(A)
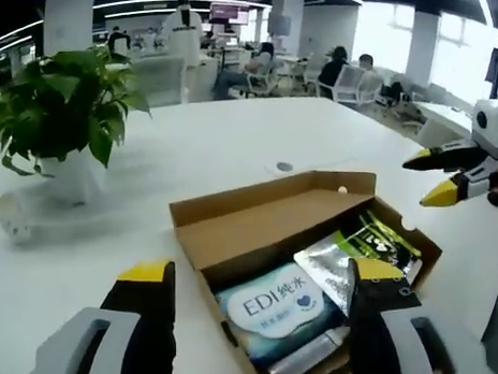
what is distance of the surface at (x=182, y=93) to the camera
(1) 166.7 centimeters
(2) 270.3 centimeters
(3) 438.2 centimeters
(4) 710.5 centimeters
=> 1
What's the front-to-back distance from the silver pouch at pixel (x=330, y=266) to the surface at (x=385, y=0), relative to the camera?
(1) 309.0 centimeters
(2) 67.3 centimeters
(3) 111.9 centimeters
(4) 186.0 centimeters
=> 1
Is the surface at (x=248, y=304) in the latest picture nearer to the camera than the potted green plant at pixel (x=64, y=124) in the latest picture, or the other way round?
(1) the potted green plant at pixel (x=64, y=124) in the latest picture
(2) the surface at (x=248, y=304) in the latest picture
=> 2
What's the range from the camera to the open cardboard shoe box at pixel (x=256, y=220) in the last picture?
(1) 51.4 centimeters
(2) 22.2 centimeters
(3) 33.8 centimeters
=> 3
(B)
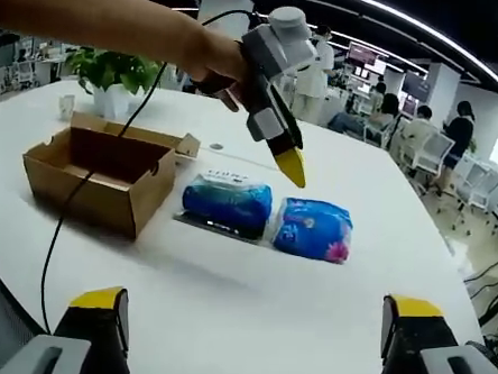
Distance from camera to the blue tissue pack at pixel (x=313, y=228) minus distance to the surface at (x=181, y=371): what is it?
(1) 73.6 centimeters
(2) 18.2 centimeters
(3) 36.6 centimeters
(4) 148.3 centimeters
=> 2
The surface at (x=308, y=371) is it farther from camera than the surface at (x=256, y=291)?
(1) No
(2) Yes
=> 1
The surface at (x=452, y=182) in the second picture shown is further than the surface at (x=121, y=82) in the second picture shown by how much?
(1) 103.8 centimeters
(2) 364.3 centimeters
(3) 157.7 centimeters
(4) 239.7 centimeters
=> 3
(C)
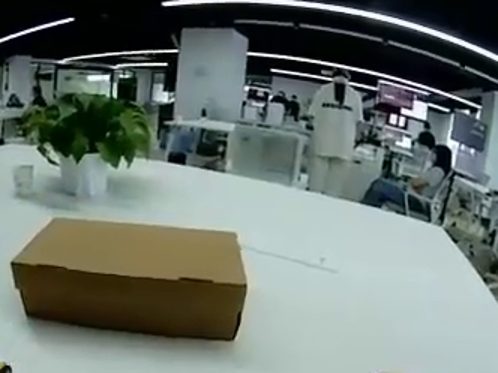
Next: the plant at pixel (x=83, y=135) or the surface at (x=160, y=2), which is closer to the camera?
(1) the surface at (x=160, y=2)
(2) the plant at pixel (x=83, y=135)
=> 2
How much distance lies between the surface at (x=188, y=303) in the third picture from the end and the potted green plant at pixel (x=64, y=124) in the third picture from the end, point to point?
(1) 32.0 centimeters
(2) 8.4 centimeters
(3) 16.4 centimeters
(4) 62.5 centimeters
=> 1
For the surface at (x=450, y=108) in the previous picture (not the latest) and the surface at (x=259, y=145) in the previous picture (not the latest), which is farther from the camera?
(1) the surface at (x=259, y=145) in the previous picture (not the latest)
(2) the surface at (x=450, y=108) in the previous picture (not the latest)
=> 2
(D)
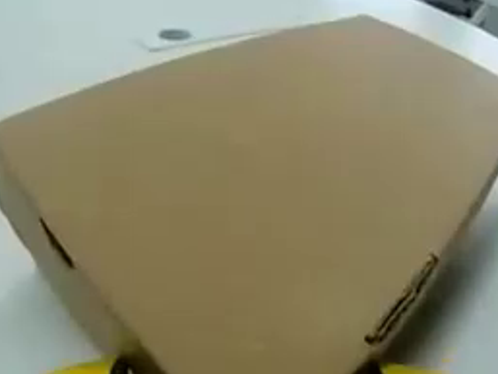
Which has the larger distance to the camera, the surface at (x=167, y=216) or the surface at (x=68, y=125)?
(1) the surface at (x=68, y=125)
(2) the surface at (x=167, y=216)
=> 1
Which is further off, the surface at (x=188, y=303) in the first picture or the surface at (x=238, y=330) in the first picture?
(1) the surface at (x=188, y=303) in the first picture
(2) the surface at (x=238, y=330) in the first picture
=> 1
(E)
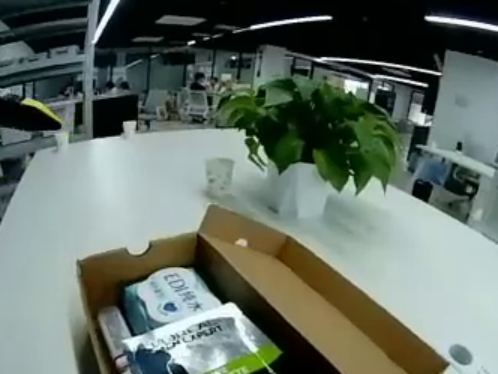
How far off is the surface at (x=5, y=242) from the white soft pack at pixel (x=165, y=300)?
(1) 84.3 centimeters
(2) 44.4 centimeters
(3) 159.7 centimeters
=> 2
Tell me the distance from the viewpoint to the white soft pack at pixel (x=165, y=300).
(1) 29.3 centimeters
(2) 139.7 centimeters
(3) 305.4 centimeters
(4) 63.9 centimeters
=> 1
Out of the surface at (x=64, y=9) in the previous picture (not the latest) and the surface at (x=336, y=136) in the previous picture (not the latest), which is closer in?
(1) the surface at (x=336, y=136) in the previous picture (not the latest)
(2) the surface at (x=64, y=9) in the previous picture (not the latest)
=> 1
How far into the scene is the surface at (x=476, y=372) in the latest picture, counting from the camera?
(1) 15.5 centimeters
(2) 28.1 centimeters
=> 2
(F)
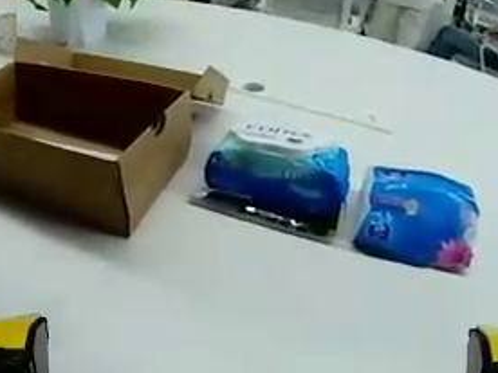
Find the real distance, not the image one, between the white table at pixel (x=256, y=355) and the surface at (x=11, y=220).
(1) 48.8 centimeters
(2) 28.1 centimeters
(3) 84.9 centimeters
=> 2
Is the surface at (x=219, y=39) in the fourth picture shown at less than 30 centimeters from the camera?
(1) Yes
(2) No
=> 2
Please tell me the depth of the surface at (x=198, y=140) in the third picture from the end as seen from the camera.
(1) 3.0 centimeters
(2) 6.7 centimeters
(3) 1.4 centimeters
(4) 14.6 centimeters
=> 4
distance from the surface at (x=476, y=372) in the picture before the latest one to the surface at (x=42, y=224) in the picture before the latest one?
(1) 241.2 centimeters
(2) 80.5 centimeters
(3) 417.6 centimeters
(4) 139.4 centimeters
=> 2
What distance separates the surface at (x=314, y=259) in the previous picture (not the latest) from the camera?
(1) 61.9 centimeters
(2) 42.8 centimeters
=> 2
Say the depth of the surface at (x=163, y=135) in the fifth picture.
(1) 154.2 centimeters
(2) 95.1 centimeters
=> 1
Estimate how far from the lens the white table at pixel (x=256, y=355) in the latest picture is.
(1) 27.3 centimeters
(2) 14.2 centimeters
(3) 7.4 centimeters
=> 1
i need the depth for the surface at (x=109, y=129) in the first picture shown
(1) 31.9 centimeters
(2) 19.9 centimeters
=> 1
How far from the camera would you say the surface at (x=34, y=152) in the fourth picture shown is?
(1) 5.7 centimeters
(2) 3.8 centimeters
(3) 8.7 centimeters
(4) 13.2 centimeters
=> 4
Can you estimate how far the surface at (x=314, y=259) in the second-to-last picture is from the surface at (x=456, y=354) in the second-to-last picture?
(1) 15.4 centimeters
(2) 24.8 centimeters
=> 2
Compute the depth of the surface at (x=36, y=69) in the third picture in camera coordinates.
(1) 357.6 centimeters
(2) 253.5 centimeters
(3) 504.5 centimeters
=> 3
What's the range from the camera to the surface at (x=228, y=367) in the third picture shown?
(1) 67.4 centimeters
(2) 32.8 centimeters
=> 2
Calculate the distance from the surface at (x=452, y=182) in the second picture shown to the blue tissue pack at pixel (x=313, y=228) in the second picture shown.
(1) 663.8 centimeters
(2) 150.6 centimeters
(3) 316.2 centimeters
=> 3
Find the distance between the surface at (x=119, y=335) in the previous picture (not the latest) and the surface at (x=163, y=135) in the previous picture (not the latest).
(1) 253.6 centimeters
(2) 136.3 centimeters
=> 2
